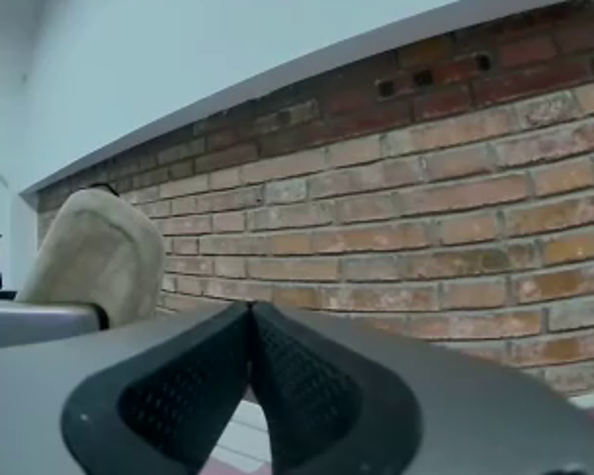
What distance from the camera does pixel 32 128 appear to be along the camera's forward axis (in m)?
1.346

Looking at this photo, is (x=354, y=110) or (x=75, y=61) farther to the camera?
(x=75, y=61)

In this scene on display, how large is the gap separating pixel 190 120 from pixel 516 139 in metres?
0.767

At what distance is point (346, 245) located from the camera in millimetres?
617

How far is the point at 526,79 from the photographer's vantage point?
16.36 inches

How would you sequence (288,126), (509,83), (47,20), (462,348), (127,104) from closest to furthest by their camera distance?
(509,83)
(462,348)
(288,126)
(127,104)
(47,20)

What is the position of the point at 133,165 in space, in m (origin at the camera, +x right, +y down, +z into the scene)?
(-0.609, -0.250, 0.980)

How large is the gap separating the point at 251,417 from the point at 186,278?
500 millimetres

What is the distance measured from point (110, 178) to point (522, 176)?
1334 mm

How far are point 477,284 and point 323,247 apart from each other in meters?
0.304

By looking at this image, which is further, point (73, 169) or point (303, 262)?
point (73, 169)

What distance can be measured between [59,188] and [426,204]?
184.3 cm

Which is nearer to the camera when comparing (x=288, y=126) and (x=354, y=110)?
(x=354, y=110)

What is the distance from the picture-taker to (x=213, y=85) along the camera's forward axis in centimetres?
58.1

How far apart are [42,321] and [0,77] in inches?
102.19

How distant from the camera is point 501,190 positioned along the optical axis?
47.0 centimetres

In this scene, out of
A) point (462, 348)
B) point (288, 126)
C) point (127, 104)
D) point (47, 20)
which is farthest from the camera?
point (47, 20)

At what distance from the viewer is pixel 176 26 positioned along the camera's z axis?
62.8 cm

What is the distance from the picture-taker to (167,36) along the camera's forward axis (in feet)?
2.134

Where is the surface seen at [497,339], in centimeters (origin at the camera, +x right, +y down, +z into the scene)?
(35.4, 19.3, 49.5)

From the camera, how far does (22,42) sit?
1369 millimetres

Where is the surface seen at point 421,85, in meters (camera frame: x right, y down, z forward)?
(0.249, -0.281, 0.506)

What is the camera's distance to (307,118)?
628 millimetres
